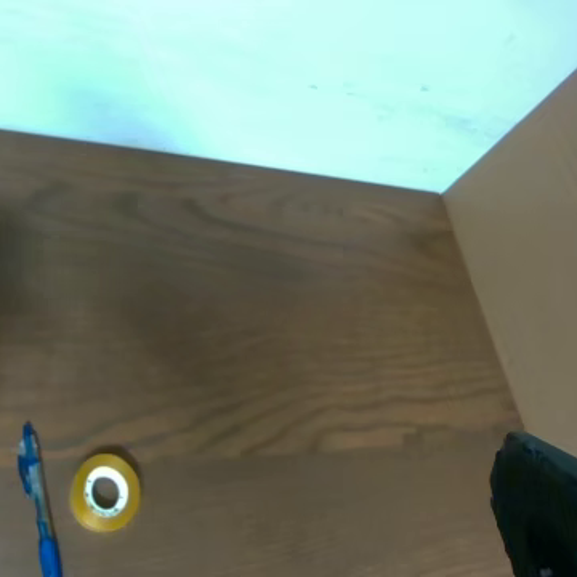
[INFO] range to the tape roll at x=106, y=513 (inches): 16
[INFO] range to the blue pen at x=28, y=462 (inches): 16
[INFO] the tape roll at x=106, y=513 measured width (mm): 54
